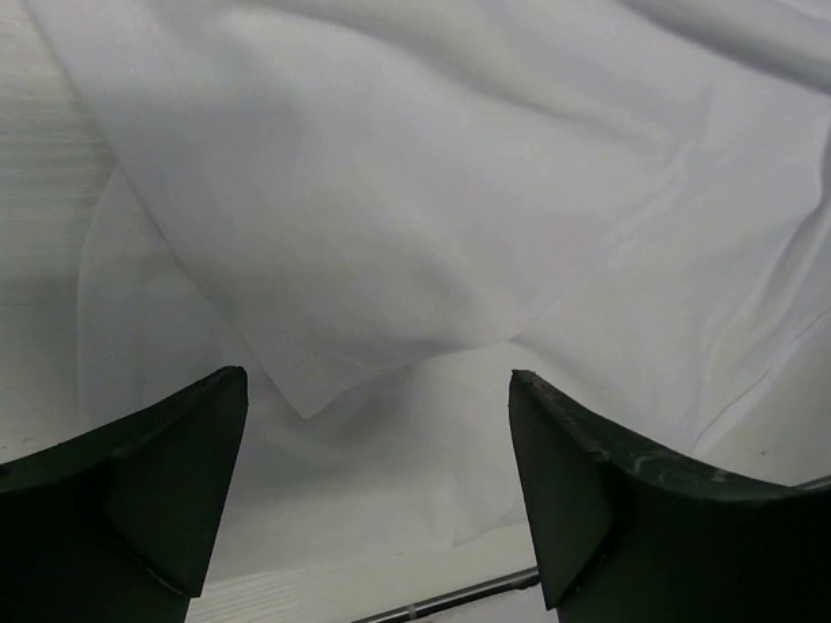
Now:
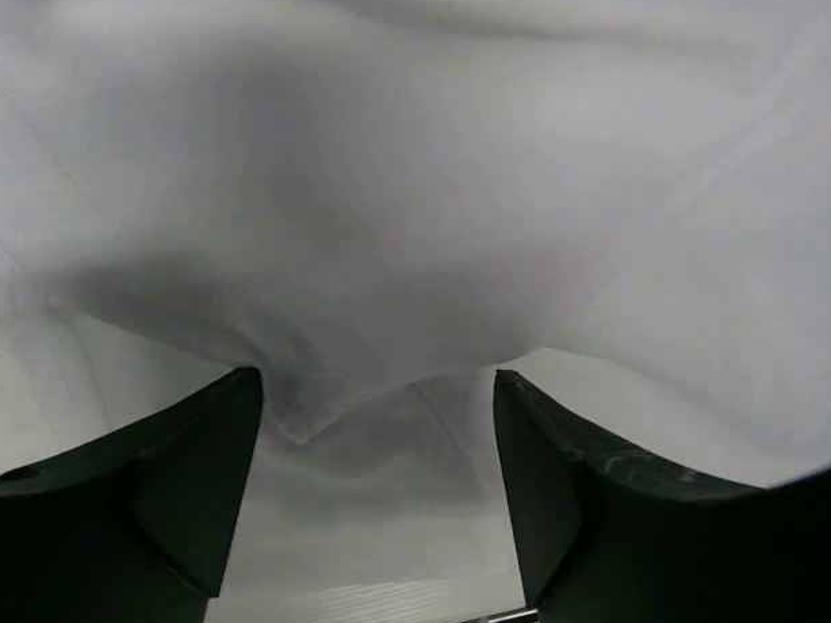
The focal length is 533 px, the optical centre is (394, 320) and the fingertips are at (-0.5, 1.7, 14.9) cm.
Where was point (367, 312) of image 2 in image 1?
[381, 302]
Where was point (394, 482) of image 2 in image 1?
[378, 456]
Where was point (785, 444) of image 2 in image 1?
[657, 421]
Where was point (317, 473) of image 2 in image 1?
[313, 447]
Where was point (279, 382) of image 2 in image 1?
[299, 359]
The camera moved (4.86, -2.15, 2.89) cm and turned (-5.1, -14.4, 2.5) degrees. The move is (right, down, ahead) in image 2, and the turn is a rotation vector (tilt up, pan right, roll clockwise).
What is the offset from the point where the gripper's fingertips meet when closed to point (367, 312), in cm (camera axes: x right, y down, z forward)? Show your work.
Match in image 1: (381, 302)
Lens distortion: small
Corrected for the turn = (381, 302) rotated by (5.1, 14.4, -2.5) degrees = (516, 251)
Disparity in x = 516 - 367 = 149 px
Pixels from centre = 516 - 394 = 122 px
Depth = (focal length * move right - pixels from centre * move ahead) / disparity = (533 * 4.86 - 122 * 2.89) / 149 = (2590.38 - 352.58) / 149 = 2237.8 / 149 = 15.0 cm
Right of the camera = (x - centre x) * depth / focal length = (367 - 394) * 15.0 / 533 = -0.8 cm
Down from the camera = (y - centre y) * depth / focal length = (312 - 320) * 15.0 / 533 = -0.2 cm
From the fingertips = (right, down, depth) - fingertips = (-0.8, -0.2, 15.0) - (-0.5, 1.7, 14.9) = (-0.3, -1.9, 0.1) cm
Between the fingers? no
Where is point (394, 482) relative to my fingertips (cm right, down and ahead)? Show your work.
Match in image 1: (378, 456)
Lens distortion: small
Corrected for the turn = (378, 456) rotated by (5.1, 14.4, -2.5) degrees = (518, 407)
Disparity in x = 518 - 394 = 124 px
Pixels from centre = 518 - 394 = 124 px
Depth = (focal length * move right - pixels from centre * move ahead) / disparity = (533 * 4.86 - 124 * 2.89) / 124 = (2590.38 - 358.36) / 124 = 2232.02 / 124 = 18.0 cm
Right of the camera = (x - centre x) * depth / focal length = (394 - 394) * 18.0 / 533 = 0.0 cm
Down from the camera = (y - centre y) * depth / focal length = (482 - 320) * 18.0 / 533 = 5.5 cm
From the fingertips = (right, down, depth) - fingertips = (0.0, 5.5, 18.0) - (-0.5, 1.7, 14.9) = (0.5, 3.8, 3.1) cm
Between the fingers? no
